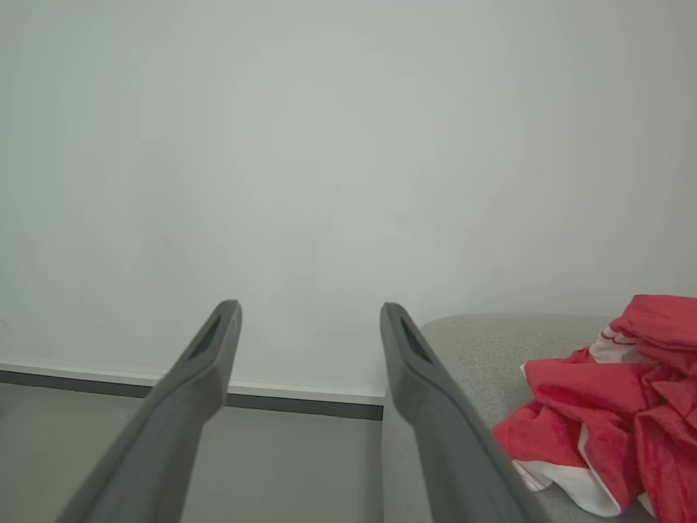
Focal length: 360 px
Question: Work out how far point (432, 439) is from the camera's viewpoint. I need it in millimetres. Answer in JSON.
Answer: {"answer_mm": 72}

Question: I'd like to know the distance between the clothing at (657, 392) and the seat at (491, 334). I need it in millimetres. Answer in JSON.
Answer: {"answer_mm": 204}

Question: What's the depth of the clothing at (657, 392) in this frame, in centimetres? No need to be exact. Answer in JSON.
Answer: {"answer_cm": 24}

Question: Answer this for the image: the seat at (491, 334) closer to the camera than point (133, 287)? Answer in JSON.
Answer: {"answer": true}

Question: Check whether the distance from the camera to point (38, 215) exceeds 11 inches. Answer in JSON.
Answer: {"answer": true}

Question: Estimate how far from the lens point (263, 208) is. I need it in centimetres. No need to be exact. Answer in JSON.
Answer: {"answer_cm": 59}

